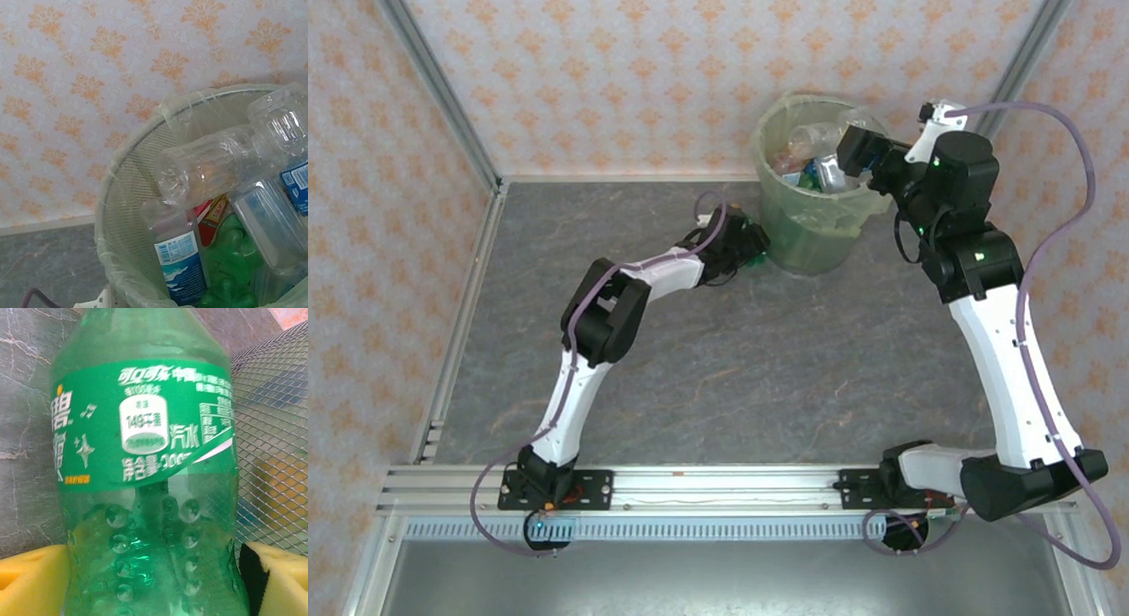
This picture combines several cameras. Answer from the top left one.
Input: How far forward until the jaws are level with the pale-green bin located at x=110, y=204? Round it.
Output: Approximately 22 centimetres.
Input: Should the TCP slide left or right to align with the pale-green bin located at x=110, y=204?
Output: Left.
